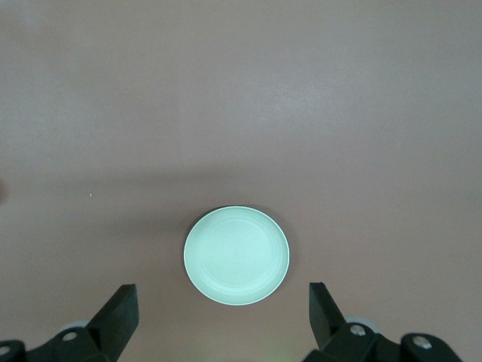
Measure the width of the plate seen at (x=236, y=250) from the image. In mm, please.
224 mm
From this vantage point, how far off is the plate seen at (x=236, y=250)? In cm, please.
63.3 cm
